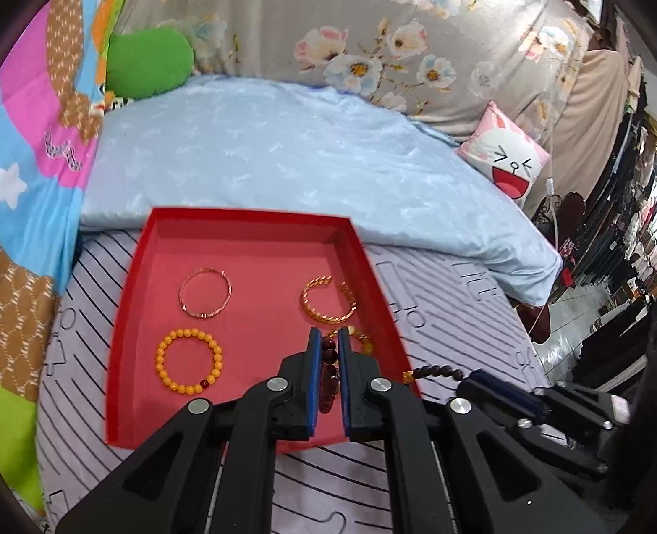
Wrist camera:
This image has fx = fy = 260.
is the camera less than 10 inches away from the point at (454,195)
nope
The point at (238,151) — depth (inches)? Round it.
15 inches
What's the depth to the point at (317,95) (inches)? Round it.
30 inches
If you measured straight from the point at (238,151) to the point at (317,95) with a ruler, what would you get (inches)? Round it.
22 inches
